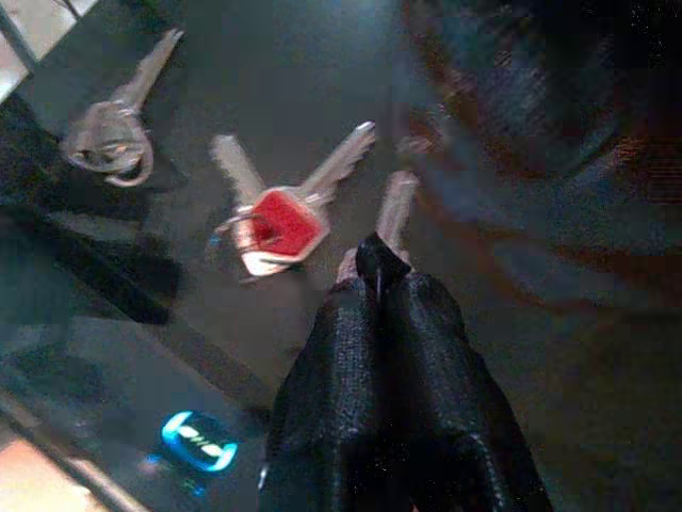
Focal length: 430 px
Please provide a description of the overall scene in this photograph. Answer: Several metal keys are spread over a dark, glossy surface, and one group has a red part. A black gripper reaches in from the bottom edge, with its tips at one of the keys. A glowing blue-white oval is visible at the lower left, and a blurred, dark, brown-edged shape occupies the upper right.
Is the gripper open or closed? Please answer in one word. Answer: Closed
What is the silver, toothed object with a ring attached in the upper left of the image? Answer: It is a metal key on a key ring.
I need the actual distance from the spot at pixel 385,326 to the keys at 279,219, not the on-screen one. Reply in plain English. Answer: In the real scene, the spot at pixel 385,326 and the keys at 279,219 are separated by 6.2cm, point to point.
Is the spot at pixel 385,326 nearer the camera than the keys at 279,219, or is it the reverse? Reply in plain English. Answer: Looking at the spot at pixel 385,326 and the keys at 279,219, what sits nearer the lens is the spot at pixel 385,326.
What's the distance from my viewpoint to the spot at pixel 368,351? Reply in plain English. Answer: Measured from the camera, the spot at pixel 368,351 is 6.3cm away.
